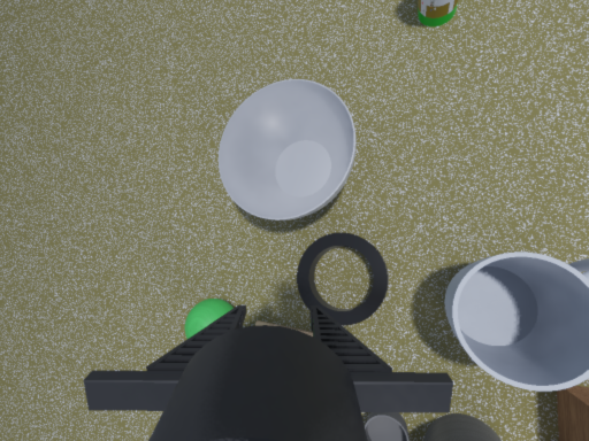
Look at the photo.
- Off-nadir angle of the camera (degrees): 21°
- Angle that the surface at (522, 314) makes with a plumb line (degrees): 90°
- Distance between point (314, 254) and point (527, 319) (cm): 23.0 cm
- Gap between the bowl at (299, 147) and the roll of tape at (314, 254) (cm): 3.5 cm
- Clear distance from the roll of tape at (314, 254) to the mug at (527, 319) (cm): 5.8 cm
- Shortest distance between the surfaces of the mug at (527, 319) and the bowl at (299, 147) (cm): 13.9 cm
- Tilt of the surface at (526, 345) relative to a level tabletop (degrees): 83°
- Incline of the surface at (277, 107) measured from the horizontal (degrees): 65°
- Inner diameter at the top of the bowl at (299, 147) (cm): 16.2 cm
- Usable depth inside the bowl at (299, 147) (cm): 7.6 cm
